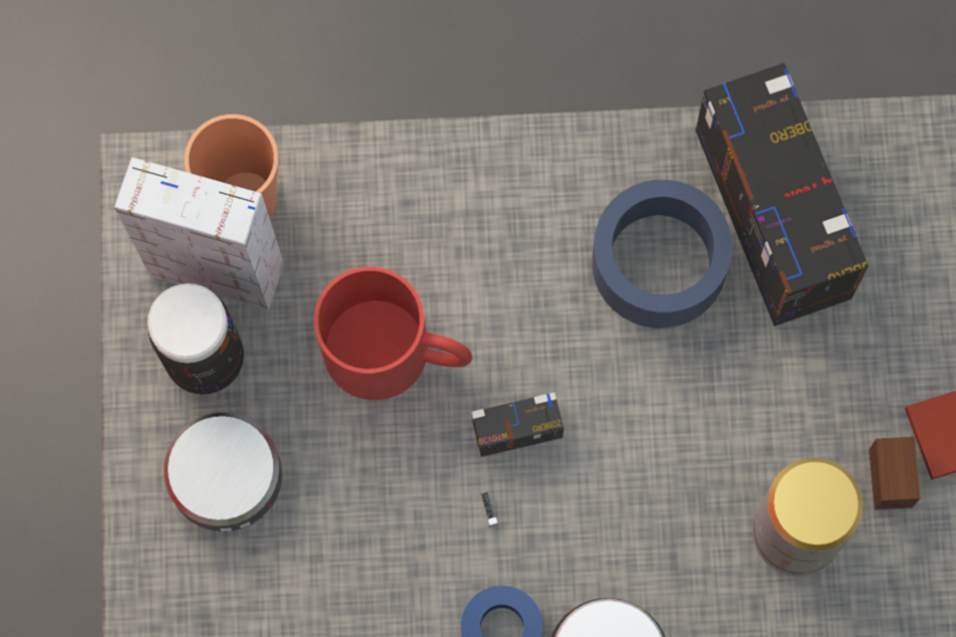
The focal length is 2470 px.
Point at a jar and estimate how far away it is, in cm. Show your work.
Location: (195, 338)
Endpoints: (158, 357), (232, 320)
Size in the image = sqrt((232 - 158)**2 + (357 - 320)**2) = 83 px
Actual size ~ 6.0 cm
Depth = focal length * actual size / size in the image = 2470 * 6.0 / 83 = 178.6 cm
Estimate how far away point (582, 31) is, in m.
2.69
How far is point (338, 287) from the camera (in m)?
1.81
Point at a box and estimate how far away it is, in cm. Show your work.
Location: (518, 424)
Endpoints: (475, 434), (559, 414)
Size in the image = sqrt((559 - 475)**2 + (434 - 414)**2) = 86 px
Actual size ~ 6.4 cm
Depth = focal length * actual size / size in the image = 2470 * 6.4 / 86 = 183.8 cm
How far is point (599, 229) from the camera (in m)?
1.84
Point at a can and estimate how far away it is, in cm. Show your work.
Location: (222, 472)
Endpoints: (190, 423), (255, 521)
Size in the image = sqrt((255 - 190)**2 + (521 - 423)**2) = 118 px
Actual size ~ 8.7 cm
Depth = focal length * actual size / size in the image = 2470 * 8.7 / 118 = 182.1 cm
